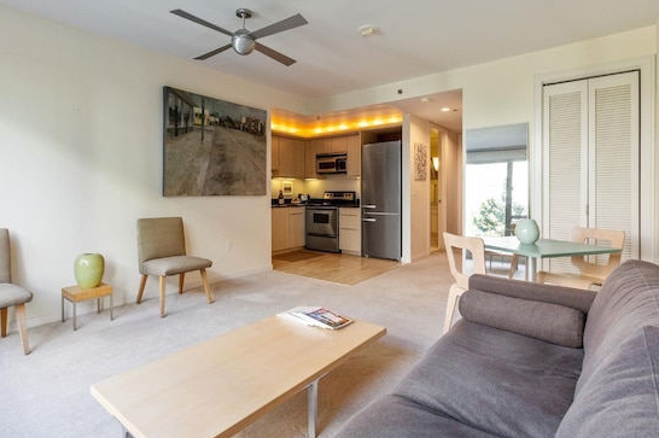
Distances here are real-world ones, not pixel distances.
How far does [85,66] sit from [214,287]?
2584 mm

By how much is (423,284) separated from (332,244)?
8.48 feet

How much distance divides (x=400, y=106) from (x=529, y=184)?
2.13 m

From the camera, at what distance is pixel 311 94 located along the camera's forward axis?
544 centimetres

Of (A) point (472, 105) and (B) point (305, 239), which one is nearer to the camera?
(A) point (472, 105)

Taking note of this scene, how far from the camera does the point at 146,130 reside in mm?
3616

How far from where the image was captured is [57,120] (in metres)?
2.96

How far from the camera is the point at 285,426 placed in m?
1.68

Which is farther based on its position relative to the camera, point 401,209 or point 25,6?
point 401,209

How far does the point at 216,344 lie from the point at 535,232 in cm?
236

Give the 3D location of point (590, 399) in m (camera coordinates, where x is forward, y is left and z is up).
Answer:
(0.75, -0.52, -0.36)

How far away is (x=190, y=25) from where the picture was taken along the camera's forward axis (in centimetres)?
303

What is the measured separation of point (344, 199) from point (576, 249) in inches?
187

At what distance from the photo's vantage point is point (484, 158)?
166 inches

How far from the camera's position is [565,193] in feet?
12.5

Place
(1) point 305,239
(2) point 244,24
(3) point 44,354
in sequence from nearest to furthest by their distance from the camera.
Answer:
1. (3) point 44,354
2. (2) point 244,24
3. (1) point 305,239

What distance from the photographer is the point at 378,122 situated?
20.4 feet

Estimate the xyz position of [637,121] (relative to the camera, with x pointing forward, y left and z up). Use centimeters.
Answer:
(342, -287, 92)

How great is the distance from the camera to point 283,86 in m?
4.92

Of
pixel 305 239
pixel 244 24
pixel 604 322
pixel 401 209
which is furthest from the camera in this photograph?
pixel 305 239

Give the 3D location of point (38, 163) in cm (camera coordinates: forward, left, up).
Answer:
(287, 247, 47)

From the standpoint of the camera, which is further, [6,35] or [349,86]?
[349,86]

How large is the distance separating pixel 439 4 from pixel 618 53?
1.98m
